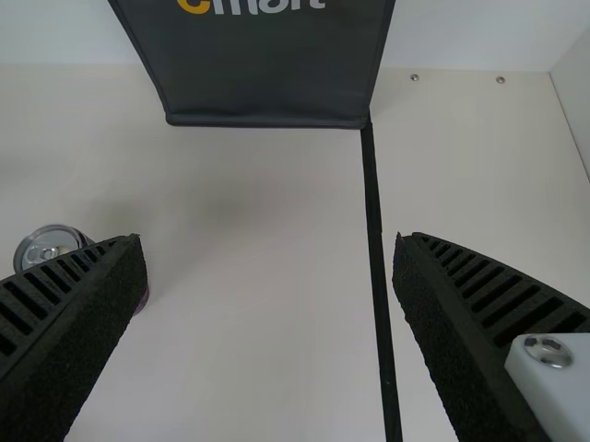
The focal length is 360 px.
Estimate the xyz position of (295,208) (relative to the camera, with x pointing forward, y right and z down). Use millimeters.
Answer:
(483, 0, -16)

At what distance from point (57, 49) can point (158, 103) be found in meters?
0.186

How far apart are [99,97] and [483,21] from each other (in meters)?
0.586

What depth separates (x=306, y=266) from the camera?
45.0 cm

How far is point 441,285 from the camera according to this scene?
0.087 metres

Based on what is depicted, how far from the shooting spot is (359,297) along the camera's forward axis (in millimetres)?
435

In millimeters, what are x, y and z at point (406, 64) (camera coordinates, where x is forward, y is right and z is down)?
(586, 180, -254)

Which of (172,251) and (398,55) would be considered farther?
(398,55)

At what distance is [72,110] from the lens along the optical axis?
0.548 m

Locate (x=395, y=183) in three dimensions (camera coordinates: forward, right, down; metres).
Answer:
(0.500, 0.138, -0.051)

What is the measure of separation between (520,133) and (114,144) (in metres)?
0.601

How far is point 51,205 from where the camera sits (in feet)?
1.577

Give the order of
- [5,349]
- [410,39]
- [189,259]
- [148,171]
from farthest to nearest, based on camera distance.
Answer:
[410,39] > [148,171] > [189,259] > [5,349]

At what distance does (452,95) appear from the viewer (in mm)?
568

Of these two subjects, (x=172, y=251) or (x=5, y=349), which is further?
(x=172, y=251)

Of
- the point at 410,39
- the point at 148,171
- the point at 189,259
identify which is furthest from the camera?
the point at 410,39

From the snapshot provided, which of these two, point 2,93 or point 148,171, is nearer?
point 148,171

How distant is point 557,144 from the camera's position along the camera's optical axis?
0.531 metres

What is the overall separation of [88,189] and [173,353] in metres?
0.257

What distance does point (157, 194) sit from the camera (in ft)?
1.608

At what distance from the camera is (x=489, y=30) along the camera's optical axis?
1.727ft

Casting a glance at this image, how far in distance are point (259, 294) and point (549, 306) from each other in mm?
378

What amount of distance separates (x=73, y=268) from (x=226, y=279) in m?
0.357
